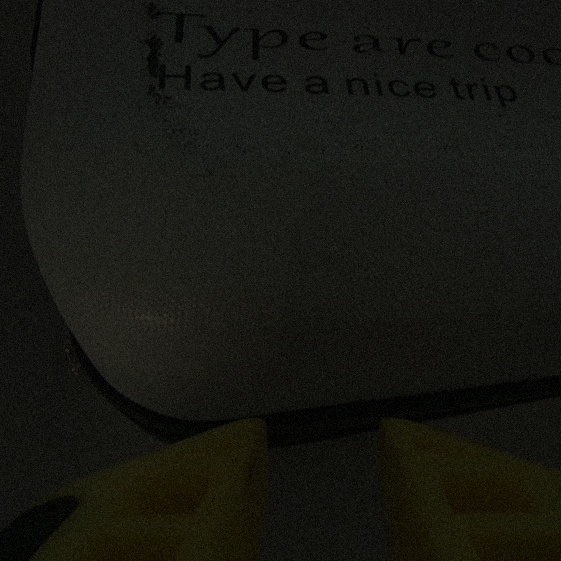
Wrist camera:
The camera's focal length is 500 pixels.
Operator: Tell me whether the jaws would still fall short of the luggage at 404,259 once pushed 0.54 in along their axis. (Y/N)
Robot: Y
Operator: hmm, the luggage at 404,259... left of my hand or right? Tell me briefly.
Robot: I'm going with right.
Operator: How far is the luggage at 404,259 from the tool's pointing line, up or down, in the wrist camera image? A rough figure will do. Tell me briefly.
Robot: Target offset 1 in up.
